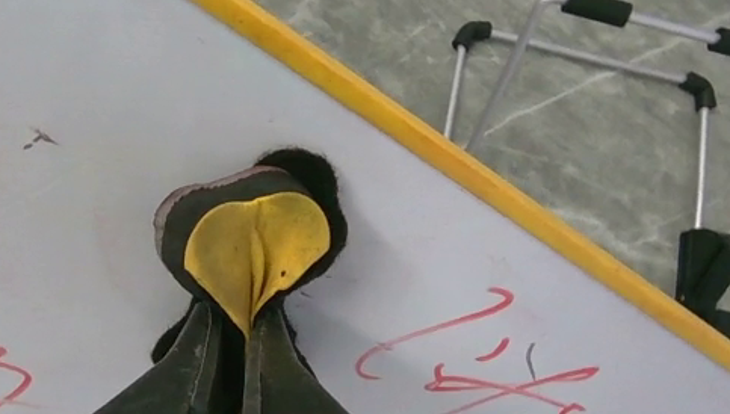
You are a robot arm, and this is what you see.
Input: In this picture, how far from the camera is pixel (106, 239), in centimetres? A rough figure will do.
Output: 15 cm.
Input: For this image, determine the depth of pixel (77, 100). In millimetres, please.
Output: 130 mm.
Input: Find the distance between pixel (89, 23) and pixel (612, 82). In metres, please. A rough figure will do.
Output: 0.36 m.
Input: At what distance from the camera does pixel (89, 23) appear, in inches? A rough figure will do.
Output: 5 in.
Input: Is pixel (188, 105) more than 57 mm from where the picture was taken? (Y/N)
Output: Y.
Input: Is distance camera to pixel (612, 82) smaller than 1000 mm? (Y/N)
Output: Y.
